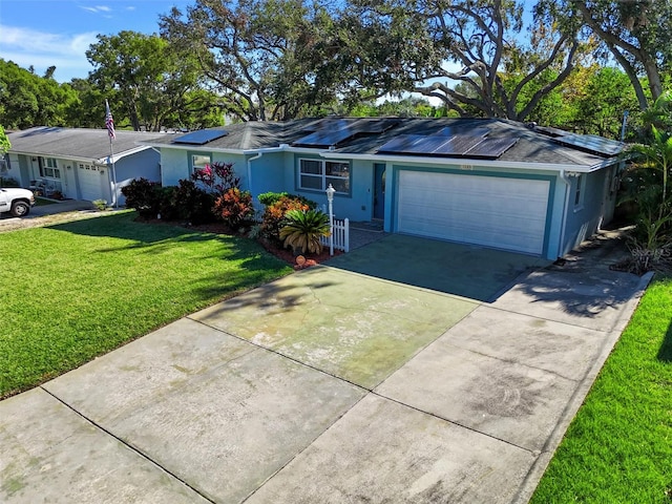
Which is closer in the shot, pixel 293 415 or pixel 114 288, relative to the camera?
pixel 293 415

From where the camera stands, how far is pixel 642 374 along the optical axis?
19.7 ft

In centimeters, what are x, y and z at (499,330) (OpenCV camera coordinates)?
(271, 130, 771)

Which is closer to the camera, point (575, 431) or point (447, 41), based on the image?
point (575, 431)

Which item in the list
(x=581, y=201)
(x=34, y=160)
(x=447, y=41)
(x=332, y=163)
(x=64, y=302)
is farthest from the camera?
(x=34, y=160)

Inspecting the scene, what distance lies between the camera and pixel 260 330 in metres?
7.91

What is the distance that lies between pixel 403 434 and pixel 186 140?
15290 millimetres

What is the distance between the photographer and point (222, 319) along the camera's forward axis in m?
8.31

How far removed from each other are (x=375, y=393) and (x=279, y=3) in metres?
28.1

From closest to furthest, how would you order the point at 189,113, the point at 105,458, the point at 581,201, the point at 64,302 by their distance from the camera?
the point at 105,458 → the point at 64,302 → the point at 581,201 → the point at 189,113

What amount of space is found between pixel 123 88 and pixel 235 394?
35.8 metres

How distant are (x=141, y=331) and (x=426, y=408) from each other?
16.1ft

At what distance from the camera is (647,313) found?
7977 mm

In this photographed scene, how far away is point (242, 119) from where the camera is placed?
127 ft

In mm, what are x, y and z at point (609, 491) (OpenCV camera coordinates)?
(2405, 2110, 4090)

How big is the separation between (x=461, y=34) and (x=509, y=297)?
750 inches

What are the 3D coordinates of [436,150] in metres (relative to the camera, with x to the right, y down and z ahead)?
(2.71, -2.74, 12.57)

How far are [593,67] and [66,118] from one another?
4269cm

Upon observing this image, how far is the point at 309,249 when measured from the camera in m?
12.0

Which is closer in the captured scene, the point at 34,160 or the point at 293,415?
the point at 293,415

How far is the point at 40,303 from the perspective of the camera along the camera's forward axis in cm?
881

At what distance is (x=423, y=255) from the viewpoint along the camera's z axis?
39.5 ft

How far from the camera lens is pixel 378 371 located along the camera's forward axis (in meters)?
6.51
